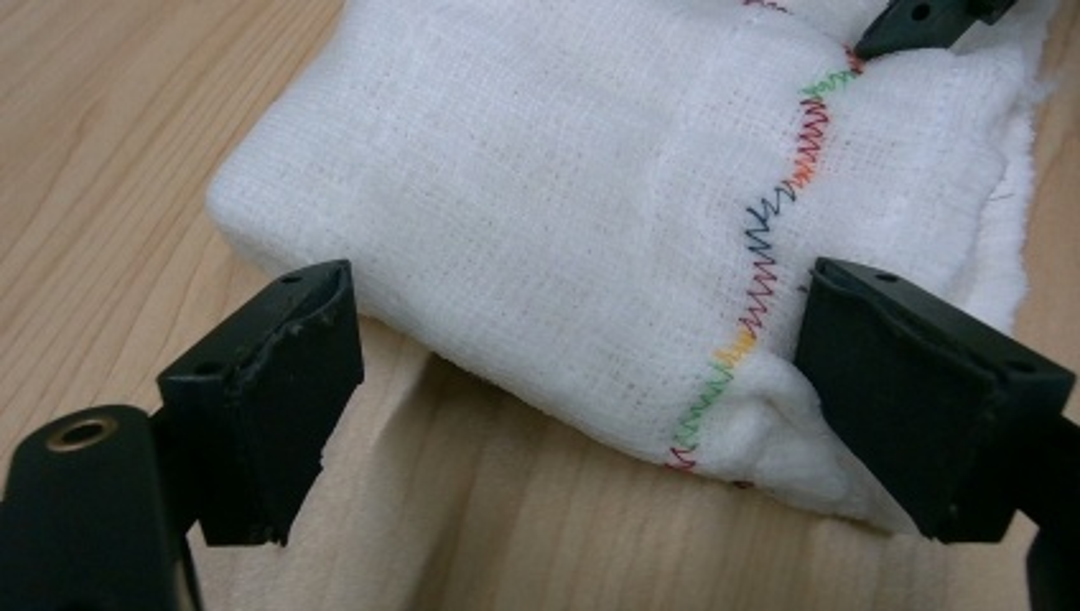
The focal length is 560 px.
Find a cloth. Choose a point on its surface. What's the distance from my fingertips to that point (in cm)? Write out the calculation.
Where the fingertips would meet: at (589, 315), depth: about 11.2 cm
Cloth: at (574, 192), depth: about 8.7 cm
Ahead = object depth - fingertip depth = 8.7 - 11.2 = -2.5 cm
Right of the fingertips: about -0.5 cm
Down from the fingertips: about -2.0 cm
Total distance = sqrt(ahead^2 + right^2 + down^2) = sqrt((-2.5)^2 + (-0.5)^2 + (-2.0)^2) = 3.2 cm
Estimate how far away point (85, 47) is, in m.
0.160
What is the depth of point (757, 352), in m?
0.082
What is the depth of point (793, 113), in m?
0.095
